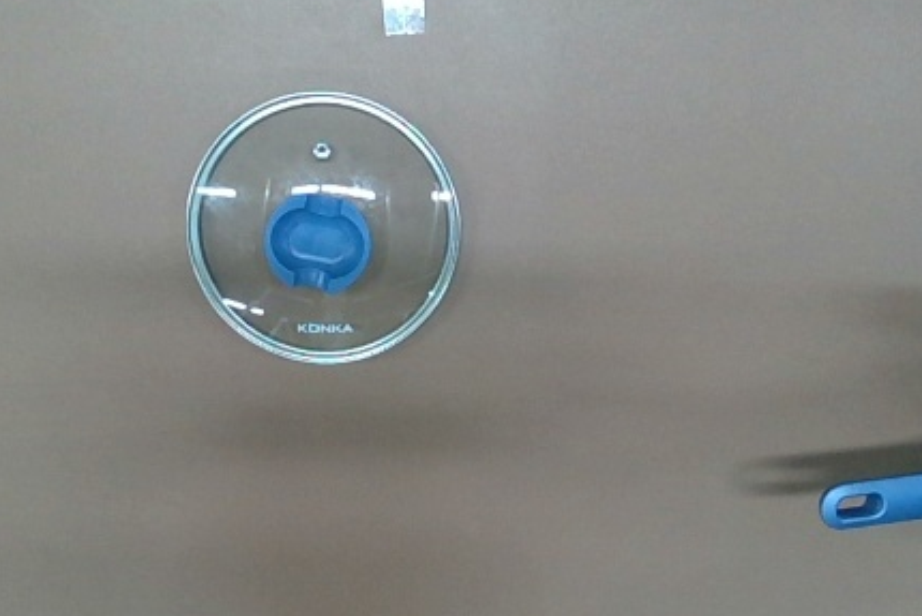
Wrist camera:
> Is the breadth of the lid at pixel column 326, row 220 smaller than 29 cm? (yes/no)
yes
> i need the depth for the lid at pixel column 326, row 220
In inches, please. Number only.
18.3
